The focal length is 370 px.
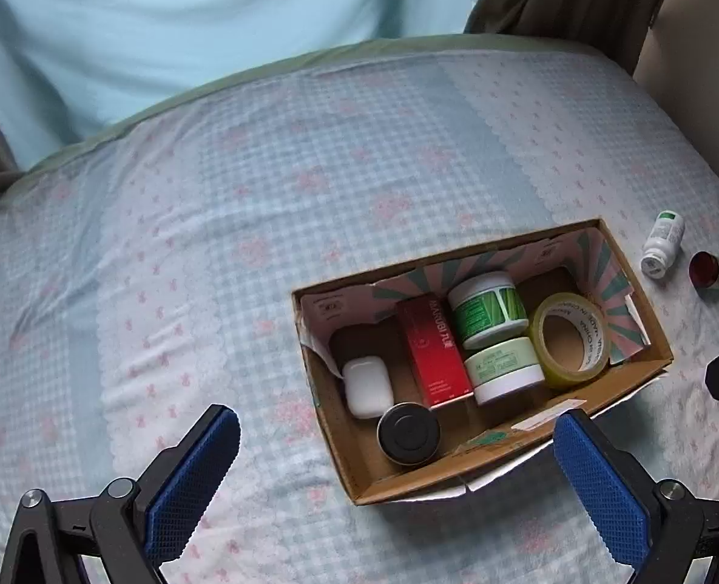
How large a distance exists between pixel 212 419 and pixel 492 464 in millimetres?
217

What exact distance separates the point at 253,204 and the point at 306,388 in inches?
9.55

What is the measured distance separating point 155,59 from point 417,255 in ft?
2.577

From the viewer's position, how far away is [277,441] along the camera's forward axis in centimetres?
33.9

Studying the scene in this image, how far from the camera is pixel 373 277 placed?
307mm

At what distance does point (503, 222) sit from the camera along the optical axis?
42.8 cm

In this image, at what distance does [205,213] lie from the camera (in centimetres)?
45.6

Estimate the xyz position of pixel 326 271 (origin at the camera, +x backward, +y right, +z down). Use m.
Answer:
(-0.411, -0.037, -0.023)

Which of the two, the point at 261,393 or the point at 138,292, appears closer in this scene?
the point at 261,393

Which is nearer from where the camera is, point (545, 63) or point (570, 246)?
point (570, 246)

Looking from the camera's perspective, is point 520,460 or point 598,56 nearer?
point 520,460

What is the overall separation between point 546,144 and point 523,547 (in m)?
0.538

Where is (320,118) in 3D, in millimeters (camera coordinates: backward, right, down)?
(-515, -63, -258)

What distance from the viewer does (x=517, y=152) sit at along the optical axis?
0.480 m

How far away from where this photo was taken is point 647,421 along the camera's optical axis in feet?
1.039

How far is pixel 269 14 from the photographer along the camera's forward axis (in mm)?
655

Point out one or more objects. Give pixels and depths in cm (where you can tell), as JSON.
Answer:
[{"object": "open cardboard box", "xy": [398, 481]}, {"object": "white pill bottle", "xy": [662, 243], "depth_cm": 36.7}, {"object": "small red-topped jar", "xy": [708, 269], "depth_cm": 35.4}]

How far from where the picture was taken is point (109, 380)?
0.367 metres
